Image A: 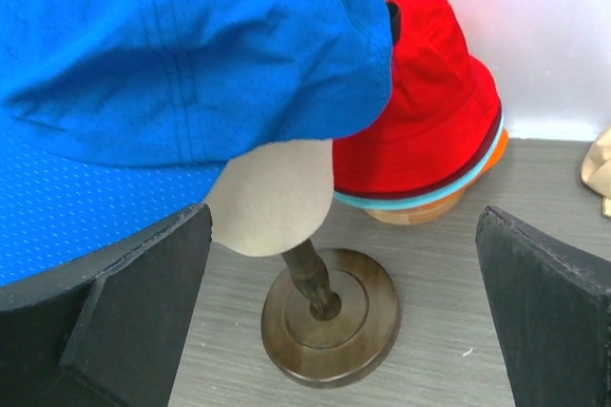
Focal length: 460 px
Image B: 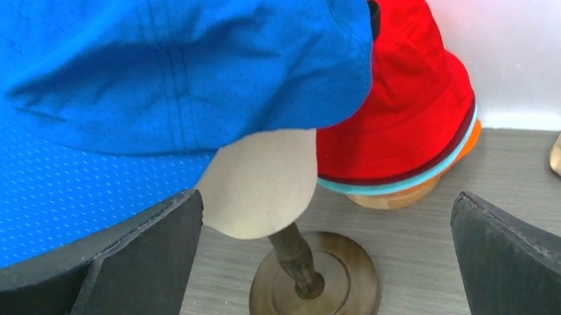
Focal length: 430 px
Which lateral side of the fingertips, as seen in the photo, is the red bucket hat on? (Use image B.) Right.
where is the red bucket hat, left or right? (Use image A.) Right.
